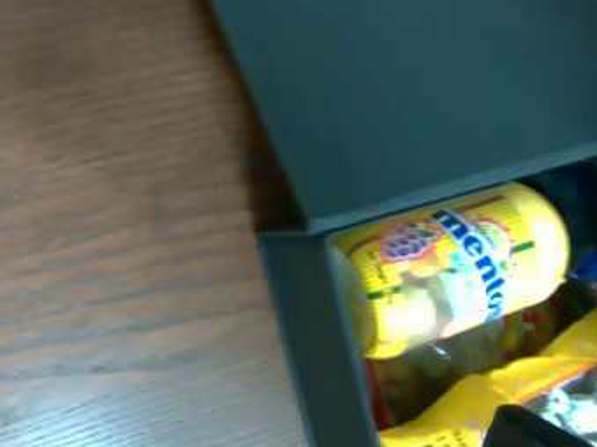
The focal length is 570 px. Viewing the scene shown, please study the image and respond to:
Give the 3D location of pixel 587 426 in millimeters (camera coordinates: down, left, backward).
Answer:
(84, -118, -253)

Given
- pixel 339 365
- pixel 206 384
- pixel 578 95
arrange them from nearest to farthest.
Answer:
pixel 339 365, pixel 578 95, pixel 206 384

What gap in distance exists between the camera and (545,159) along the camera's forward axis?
0.231 meters

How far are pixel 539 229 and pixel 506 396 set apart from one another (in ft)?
0.232

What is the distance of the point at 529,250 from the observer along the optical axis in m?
0.240

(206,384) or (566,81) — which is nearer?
(566,81)

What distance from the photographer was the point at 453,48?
0.245 m

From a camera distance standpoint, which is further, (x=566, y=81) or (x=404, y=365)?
(x=404, y=365)

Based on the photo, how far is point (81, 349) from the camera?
24.9 centimetres

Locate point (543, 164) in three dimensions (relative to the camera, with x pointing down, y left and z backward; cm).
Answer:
(-2.2, -9.1, -23.1)

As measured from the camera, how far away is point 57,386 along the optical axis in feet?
0.806

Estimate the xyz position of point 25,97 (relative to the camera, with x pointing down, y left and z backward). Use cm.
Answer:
(-5.7, 12.3, -24.3)

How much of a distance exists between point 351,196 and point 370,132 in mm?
29

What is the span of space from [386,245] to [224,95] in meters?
0.108

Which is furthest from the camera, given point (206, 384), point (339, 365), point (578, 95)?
point (206, 384)

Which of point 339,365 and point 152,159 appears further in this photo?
point 152,159

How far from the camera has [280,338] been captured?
0.918ft

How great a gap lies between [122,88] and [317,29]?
0.092m

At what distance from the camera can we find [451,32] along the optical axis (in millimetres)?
249

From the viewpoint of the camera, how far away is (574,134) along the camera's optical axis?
9.30 inches

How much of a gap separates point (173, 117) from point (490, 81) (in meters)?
0.136

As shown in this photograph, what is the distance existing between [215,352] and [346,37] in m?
0.152

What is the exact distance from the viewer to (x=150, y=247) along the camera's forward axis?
0.853ft
